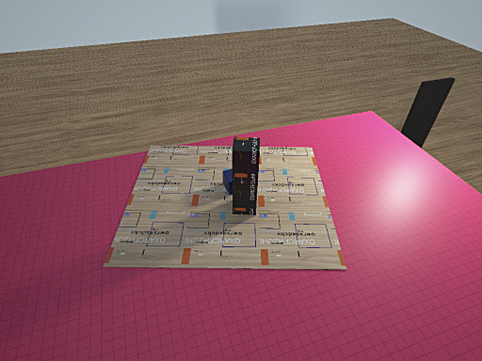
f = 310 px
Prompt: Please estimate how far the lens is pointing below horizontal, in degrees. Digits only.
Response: 42

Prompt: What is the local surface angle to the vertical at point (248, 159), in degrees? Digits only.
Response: 0

